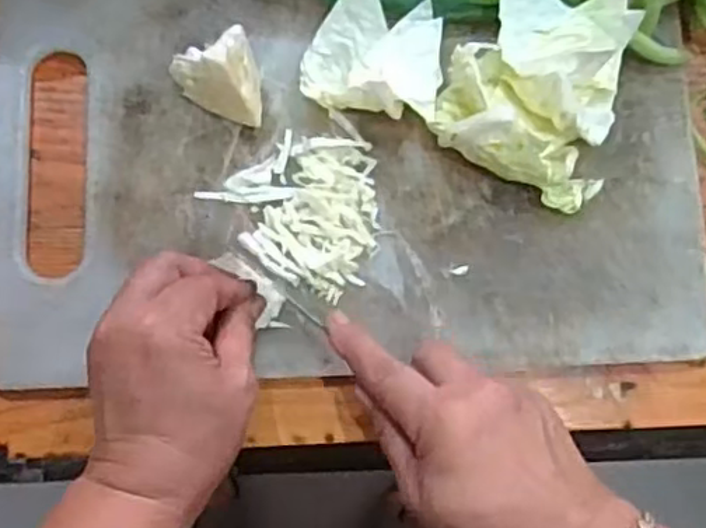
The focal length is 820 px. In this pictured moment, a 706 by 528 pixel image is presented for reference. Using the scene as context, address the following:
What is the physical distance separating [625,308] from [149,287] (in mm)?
253

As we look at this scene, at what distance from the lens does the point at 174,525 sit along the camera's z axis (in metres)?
0.353

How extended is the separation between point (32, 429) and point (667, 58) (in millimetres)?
405

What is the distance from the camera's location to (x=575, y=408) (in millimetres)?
446

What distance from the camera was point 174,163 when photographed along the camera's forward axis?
456mm

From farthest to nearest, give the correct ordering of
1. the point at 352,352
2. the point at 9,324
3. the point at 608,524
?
the point at 9,324 → the point at 352,352 → the point at 608,524

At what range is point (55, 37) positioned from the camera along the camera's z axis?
0.467 m

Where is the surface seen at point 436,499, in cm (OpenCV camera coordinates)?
(3.5, 9.9, 34.3)

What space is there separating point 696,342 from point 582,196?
102 mm

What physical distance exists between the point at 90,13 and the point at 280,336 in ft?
0.708

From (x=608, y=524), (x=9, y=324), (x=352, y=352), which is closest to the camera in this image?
(x=608, y=524)

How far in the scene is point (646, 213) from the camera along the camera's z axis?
459mm

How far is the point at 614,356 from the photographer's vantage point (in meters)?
0.439

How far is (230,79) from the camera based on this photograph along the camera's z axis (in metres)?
0.428

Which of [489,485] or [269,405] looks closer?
[489,485]

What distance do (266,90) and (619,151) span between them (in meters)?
0.205

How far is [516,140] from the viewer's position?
16.50 inches

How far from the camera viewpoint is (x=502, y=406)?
35.3cm

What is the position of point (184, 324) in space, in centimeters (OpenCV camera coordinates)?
(-7.5, 2.7, 36.3)

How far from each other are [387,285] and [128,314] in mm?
146

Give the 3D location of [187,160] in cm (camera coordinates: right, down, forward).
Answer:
(-9.2, -5.8, 45.7)

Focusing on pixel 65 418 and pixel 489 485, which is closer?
pixel 489 485

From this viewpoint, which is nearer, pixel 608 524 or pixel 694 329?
pixel 608 524
